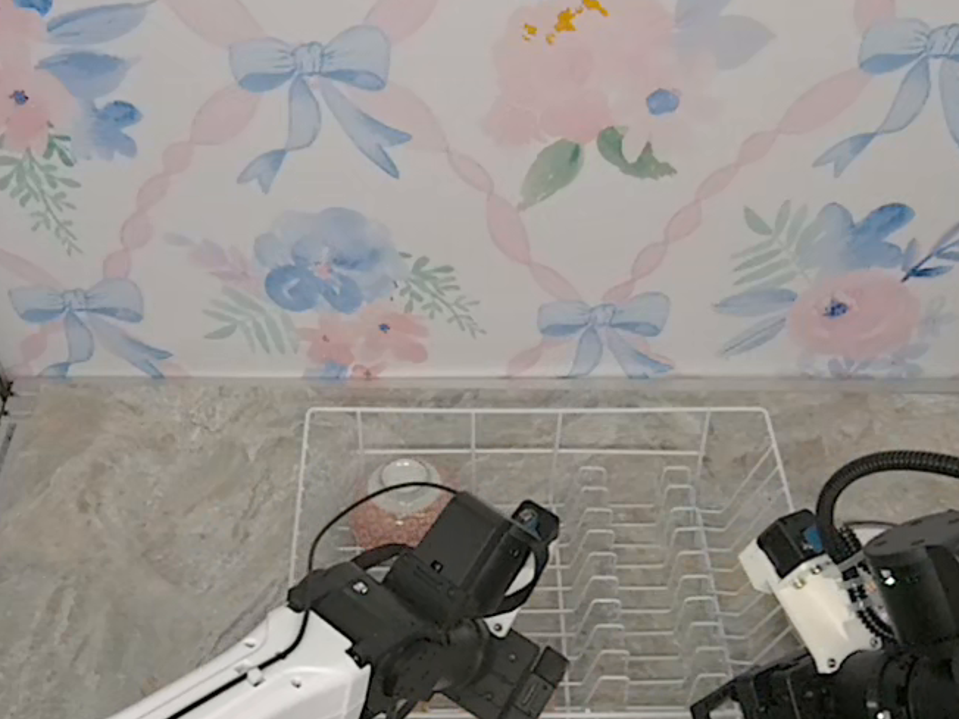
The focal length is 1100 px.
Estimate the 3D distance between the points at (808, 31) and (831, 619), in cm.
57.8
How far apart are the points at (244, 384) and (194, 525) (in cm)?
20.2
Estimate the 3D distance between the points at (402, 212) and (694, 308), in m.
0.336
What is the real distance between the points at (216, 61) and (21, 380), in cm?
47.2
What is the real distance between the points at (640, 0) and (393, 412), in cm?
48.3
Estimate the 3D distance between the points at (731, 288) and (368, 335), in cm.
39.6
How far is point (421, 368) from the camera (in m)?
1.251
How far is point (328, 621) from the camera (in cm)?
58.8
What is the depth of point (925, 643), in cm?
56.1
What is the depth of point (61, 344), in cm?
122.8
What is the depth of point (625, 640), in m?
1.022
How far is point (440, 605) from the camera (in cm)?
64.5
